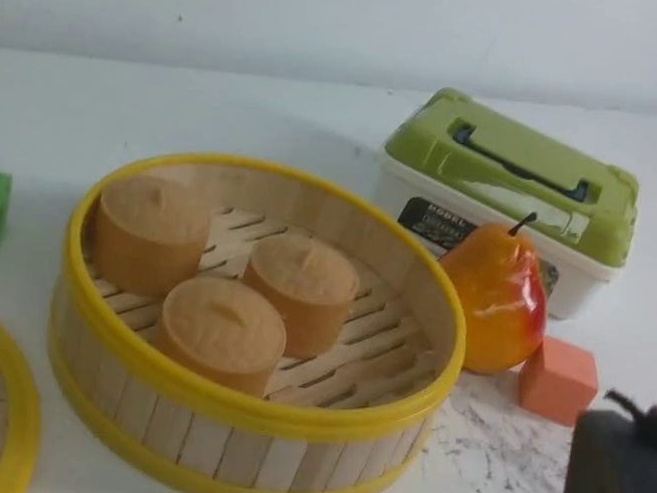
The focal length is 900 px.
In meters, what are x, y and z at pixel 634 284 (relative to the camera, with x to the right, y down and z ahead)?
(0.247, 0.031, 0.745)

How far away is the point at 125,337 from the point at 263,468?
0.09 m

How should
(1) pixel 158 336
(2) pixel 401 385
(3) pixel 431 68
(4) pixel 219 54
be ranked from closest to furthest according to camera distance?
1. (1) pixel 158 336
2. (2) pixel 401 385
3. (4) pixel 219 54
4. (3) pixel 431 68

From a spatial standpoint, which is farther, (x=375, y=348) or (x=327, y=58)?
(x=327, y=58)

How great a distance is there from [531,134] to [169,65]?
0.32 meters

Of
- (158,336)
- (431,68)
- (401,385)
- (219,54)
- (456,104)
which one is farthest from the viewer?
(431,68)

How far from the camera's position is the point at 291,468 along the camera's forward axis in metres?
0.41

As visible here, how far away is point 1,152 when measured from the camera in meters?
0.59

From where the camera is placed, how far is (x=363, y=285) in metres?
0.55

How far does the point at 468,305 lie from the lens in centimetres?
55.3

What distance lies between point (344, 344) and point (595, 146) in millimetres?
562

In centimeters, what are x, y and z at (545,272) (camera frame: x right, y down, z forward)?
(14.9, 1.8, 63.0)

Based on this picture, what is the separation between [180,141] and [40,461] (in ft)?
1.08

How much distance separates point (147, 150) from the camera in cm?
65.1

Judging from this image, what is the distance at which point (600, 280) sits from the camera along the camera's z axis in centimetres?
62.9

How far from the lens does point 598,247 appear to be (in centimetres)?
61.5

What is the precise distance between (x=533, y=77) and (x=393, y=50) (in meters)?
0.19

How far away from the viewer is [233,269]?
1.677 feet

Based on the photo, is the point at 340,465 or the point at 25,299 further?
the point at 25,299

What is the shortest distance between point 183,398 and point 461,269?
0.747 feet

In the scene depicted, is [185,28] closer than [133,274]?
No

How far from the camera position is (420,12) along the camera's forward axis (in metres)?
0.87

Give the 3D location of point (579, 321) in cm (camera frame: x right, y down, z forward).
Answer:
(18.3, 5.5, 66.8)
